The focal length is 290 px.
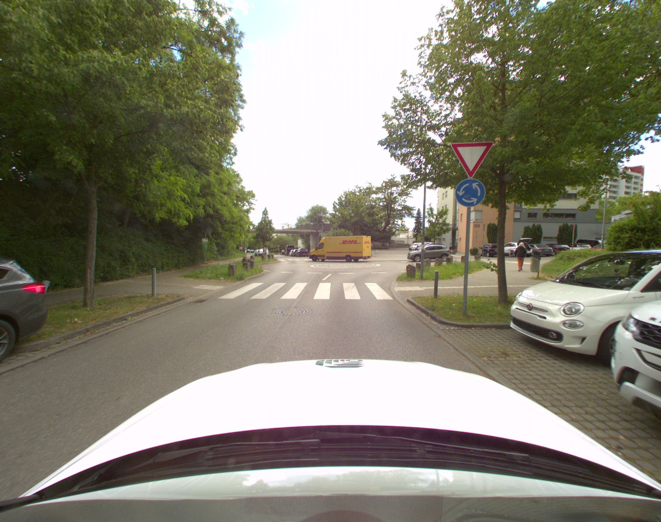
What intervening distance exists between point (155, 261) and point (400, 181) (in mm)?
12451

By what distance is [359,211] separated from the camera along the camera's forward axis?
39253mm

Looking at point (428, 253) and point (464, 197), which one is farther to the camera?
point (428, 253)

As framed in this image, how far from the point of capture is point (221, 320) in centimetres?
629

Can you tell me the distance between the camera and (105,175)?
6596mm

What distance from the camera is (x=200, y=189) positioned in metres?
14.6

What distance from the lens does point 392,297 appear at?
9268mm

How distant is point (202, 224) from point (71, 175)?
13.4m

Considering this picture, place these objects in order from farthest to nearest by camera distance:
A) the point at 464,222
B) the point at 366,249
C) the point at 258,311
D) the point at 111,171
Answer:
the point at 464,222 → the point at 366,249 → the point at 258,311 → the point at 111,171

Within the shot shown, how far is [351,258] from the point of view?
30.3 m

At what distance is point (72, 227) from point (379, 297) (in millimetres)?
11223

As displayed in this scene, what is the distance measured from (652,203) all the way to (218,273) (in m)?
29.5

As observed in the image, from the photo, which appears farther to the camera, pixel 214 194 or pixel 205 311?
pixel 214 194

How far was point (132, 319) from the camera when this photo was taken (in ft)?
20.4

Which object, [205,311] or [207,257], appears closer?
[205,311]

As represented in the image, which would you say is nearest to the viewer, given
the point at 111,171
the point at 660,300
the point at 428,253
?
the point at 660,300

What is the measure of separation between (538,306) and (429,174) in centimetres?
447

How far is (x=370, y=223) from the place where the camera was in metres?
39.5

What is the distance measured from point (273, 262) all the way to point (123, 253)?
1685cm

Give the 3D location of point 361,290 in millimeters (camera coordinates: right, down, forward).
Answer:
(1186, 1055, 10711)

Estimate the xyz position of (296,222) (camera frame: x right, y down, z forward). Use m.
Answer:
(-8.18, -9.31, 69.56)

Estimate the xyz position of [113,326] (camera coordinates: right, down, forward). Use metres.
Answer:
(-4.16, 1.24, 5.71)

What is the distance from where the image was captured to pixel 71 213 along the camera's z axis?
10.3 m
